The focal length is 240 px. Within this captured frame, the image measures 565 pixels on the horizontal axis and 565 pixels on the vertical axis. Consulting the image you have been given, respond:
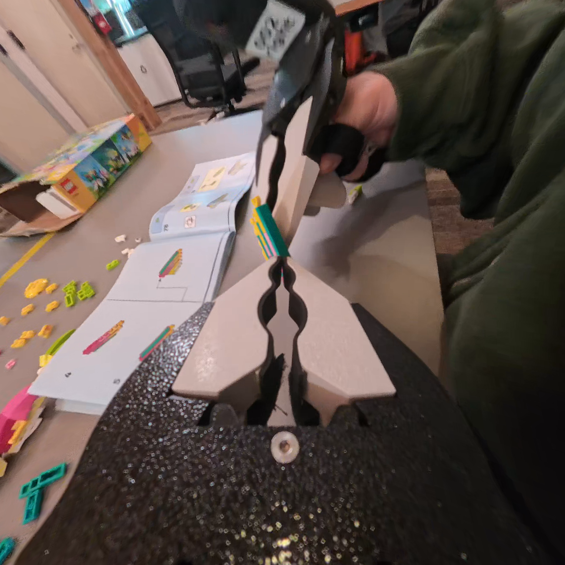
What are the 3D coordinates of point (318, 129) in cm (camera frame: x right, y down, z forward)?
(2.3, -9.6, 14.8)

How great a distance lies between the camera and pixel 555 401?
85mm

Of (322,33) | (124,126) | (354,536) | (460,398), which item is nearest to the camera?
(354,536)

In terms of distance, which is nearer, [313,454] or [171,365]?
[313,454]

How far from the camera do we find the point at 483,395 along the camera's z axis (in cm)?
11.1

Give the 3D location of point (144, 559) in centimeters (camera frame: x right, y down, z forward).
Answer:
(-2.1, 4.3, 3.7)

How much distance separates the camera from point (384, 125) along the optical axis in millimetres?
194

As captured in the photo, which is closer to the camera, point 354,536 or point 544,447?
point 354,536

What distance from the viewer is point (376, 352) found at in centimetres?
7.6

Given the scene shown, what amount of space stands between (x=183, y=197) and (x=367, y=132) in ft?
0.903

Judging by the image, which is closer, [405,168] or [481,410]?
[481,410]

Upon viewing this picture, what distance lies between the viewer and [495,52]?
17.1 centimetres

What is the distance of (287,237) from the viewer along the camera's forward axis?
0.162 metres

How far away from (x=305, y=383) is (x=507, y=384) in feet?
0.309

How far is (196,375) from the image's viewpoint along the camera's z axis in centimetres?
6.8

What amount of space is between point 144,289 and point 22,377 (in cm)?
14.7

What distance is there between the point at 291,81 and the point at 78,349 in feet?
0.924

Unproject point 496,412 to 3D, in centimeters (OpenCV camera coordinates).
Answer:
(9.5, 5.8, 10.6)

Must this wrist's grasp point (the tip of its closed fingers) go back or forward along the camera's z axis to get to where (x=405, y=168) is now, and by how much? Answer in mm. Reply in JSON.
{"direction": "forward", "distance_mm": 113}

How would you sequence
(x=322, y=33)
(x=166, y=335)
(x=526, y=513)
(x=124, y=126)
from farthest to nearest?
(x=124, y=126) → (x=166, y=335) → (x=322, y=33) → (x=526, y=513)

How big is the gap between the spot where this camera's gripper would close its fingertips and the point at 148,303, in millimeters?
165

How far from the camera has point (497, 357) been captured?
0.105 meters

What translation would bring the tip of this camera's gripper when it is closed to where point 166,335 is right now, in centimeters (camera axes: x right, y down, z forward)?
(-10.4, 6.3, 6.0)

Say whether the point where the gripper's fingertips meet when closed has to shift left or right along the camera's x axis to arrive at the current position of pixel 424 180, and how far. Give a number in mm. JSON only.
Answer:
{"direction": "right", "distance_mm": 147}

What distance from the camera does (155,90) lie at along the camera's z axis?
3602 mm

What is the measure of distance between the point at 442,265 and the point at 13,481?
1.250 feet

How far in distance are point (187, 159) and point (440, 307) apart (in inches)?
18.80
